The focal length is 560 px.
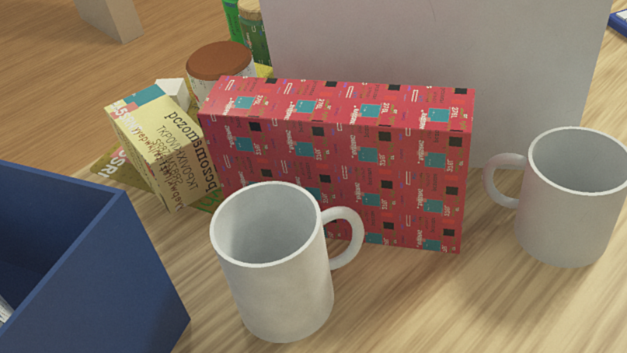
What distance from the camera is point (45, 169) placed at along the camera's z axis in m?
1.700

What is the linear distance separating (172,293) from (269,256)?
3.86 inches

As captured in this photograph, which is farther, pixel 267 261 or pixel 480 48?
pixel 267 261

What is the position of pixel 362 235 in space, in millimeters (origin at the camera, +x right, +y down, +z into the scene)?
(42, 52, 488)

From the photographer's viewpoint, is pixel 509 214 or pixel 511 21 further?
pixel 509 214

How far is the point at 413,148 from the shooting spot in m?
0.448

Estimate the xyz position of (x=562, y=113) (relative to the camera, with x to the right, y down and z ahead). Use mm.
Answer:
(238, -60, 534)

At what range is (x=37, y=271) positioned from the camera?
57.0 cm

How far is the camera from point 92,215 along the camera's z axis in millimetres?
433

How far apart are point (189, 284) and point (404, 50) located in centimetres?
30.0

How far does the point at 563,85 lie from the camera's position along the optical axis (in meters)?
0.512

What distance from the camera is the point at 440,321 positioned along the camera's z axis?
1.580 ft

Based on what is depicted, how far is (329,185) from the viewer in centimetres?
50.4

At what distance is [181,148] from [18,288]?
8.24 inches

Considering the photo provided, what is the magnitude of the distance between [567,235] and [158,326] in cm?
35.1

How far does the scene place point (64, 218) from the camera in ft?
1.499
